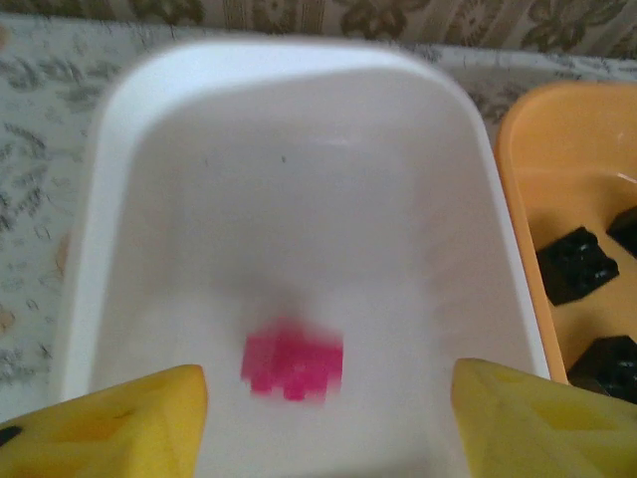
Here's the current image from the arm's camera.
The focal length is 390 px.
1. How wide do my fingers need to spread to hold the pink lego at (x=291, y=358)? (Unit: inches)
approximately 1.9 in
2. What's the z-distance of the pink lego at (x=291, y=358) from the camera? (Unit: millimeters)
approximately 177 mm
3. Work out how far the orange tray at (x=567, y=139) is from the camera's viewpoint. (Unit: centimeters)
approximately 21.8 cm
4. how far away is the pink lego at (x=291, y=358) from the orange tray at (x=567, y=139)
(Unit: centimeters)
approximately 19.4 cm
